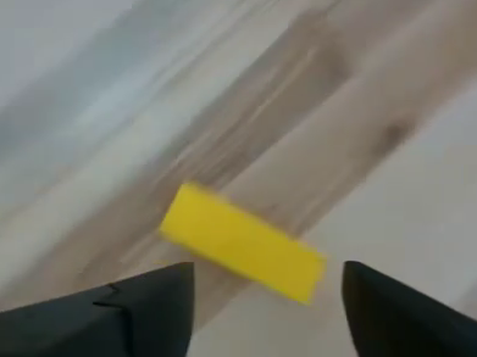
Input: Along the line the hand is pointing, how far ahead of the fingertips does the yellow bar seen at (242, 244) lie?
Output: 2.4 in.
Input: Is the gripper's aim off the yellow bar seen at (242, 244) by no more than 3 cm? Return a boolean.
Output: True
